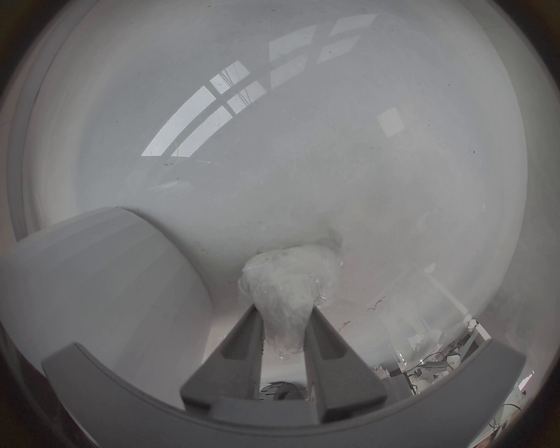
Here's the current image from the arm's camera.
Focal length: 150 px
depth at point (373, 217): 4.3 inches
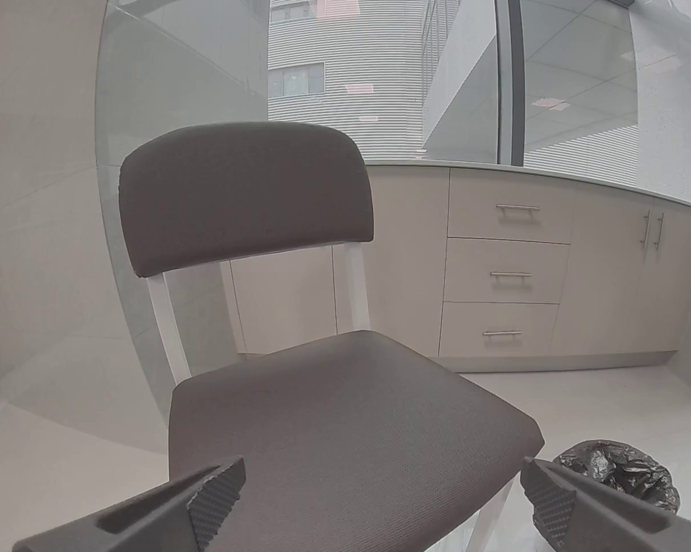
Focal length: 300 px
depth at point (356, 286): 22.2 inches
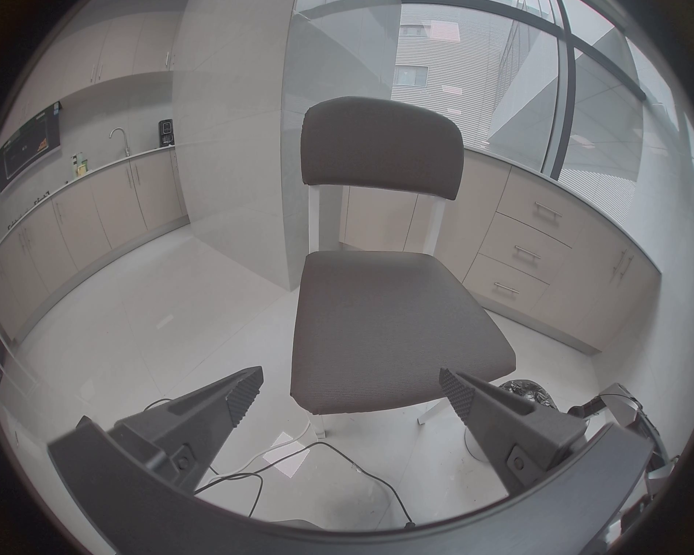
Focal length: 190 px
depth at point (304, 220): 32.5 inches
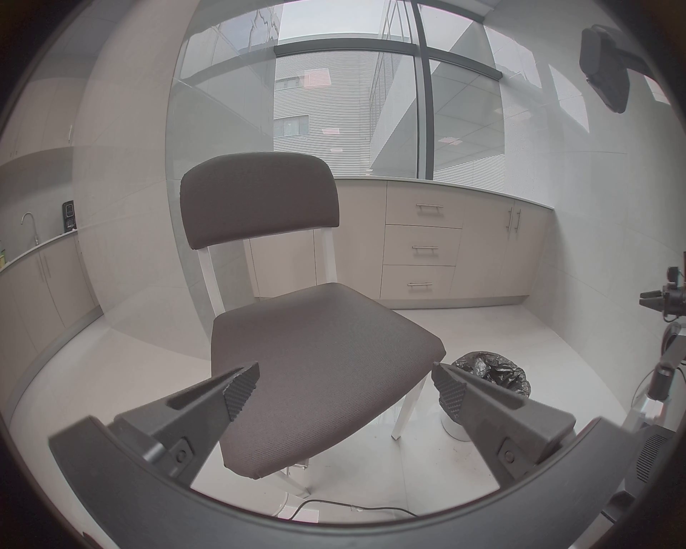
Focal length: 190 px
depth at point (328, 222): 19.7 inches
